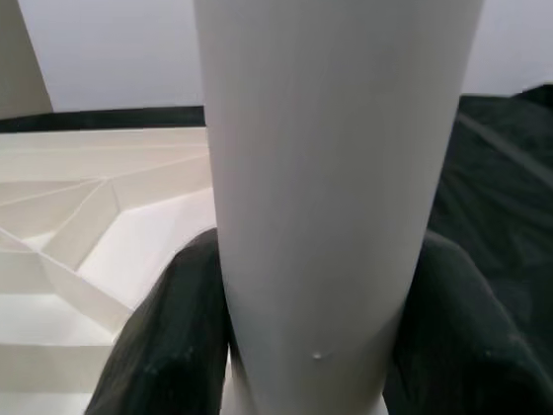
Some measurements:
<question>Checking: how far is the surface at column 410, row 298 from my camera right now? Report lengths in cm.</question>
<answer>Around 6.8 cm</answer>
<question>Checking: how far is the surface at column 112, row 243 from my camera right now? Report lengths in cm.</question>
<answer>Around 26.8 cm</answer>
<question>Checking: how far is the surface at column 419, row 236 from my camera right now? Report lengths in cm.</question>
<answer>Around 6.0 cm</answer>
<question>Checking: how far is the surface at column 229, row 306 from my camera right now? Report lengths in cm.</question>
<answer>Around 6.9 cm</answer>
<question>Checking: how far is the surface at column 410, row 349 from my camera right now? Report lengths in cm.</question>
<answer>Around 6.8 cm</answer>
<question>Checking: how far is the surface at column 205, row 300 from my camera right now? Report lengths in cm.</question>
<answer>Around 6.2 cm</answer>
